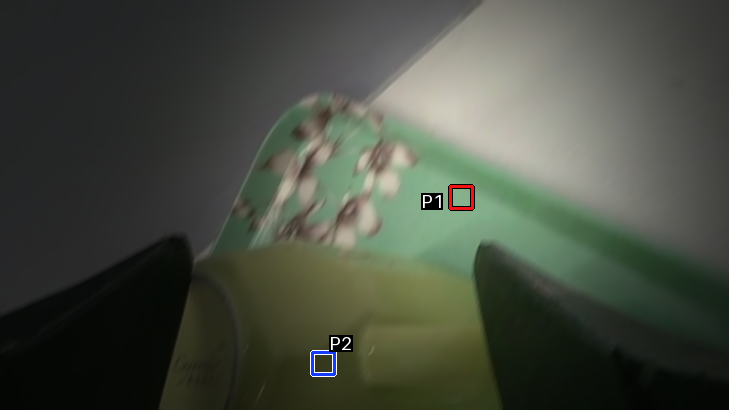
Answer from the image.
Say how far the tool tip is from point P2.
around 3.3cm
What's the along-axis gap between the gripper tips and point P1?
around 6.3cm
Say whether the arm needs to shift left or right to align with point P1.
right
